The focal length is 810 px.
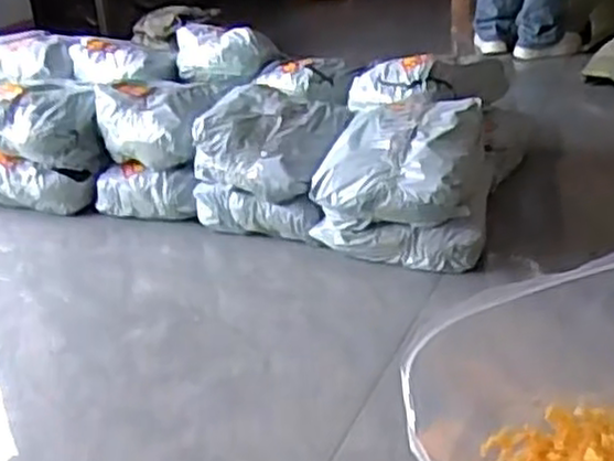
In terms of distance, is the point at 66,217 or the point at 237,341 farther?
the point at 66,217

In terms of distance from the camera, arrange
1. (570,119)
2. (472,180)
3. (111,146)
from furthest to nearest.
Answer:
(570,119)
(111,146)
(472,180)

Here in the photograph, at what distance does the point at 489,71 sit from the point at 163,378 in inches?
42.13

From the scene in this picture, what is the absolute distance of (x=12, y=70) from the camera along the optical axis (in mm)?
2159

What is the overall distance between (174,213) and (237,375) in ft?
1.88

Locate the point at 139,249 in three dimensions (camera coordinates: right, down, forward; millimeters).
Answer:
(-376, 43, 1818)

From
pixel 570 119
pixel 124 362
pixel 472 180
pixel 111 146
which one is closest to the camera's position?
pixel 124 362

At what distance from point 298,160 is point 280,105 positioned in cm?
14.7

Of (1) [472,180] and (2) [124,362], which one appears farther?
(1) [472,180]

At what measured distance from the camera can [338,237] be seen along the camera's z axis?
1.67 meters

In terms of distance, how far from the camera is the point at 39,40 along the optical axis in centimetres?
221.7

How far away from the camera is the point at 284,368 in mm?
1382

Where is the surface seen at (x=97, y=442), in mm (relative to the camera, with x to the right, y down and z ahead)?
(-314, 318, 1213)

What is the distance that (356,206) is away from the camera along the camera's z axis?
1587mm

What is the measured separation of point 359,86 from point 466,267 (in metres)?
0.53

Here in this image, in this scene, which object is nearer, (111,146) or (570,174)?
(111,146)

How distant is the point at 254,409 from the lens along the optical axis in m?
1.29

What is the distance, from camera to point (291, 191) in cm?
167.4

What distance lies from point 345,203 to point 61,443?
0.69m

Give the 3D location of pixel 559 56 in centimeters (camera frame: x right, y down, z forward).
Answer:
(86.8, -59.7, 279.5)

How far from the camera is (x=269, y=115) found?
1.71 meters

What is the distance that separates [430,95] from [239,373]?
799mm

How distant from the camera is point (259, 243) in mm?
1782
